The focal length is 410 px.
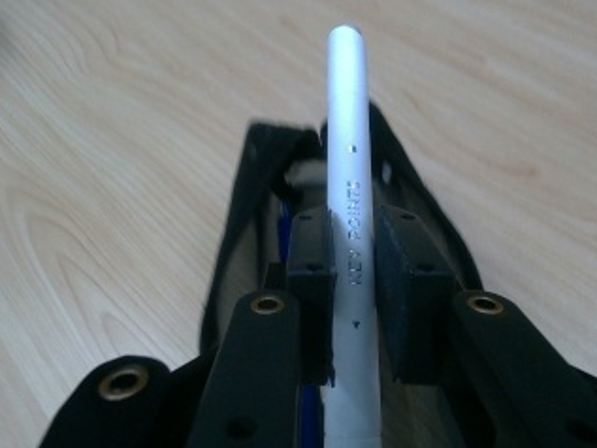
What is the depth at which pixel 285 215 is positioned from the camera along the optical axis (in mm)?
227

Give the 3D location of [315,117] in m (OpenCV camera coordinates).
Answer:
(0.011, -0.069, 0.266)

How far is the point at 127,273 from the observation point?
0.229 m

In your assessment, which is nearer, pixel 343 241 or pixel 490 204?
pixel 343 241

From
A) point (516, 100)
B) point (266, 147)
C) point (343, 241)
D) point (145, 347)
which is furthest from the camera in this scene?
point (516, 100)

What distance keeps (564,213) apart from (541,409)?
20.8cm

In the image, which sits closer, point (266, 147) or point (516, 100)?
point (266, 147)

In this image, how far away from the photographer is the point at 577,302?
195mm

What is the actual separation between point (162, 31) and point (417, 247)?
319mm

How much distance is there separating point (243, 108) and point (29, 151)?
5.80 inches

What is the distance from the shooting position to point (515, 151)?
0.784ft

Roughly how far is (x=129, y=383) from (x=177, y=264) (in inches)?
6.86

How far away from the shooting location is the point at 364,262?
3.67 inches

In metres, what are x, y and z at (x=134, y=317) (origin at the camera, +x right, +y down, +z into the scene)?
(-0.086, 0.049, 0.217)

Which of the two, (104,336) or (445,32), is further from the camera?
(445,32)

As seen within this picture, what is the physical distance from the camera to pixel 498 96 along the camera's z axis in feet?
0.850

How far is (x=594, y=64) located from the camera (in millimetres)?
263

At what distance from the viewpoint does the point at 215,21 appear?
12.69 inches

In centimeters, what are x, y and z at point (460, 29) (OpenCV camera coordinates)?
(11.8, -14.2, 29.2)

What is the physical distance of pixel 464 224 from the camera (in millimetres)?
221

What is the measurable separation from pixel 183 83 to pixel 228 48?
4.5 centimetres

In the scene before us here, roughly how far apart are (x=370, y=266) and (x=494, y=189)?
0.168m

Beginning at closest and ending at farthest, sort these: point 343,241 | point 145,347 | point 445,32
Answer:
point 343,241, point 145,347, point 445,32
